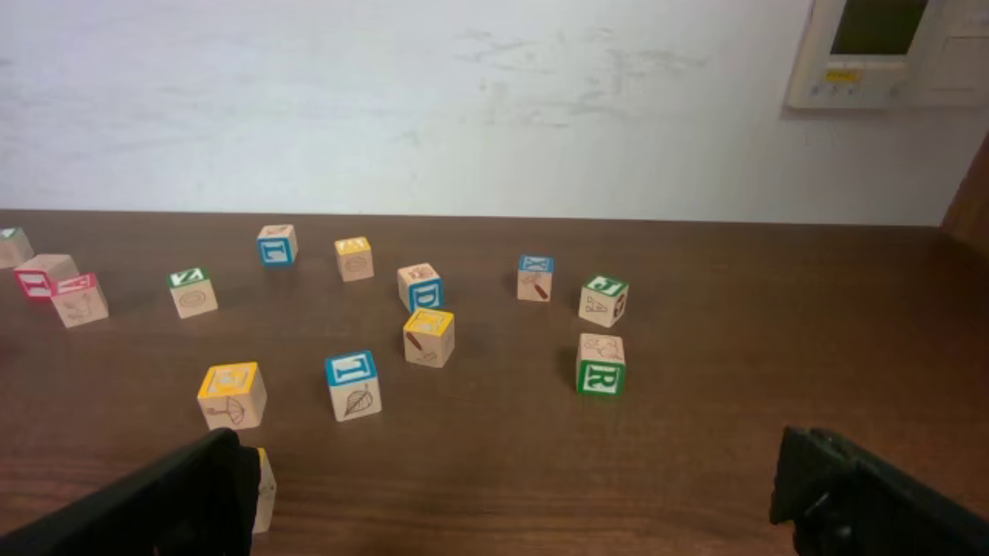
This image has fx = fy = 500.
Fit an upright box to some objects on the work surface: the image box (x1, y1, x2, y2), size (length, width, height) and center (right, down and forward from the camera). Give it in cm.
1. wooden alphabet block: [326, 351, 382, 422], [3.1, 2.7, 3.2], [-9.4, 7.4, 33.5] cm

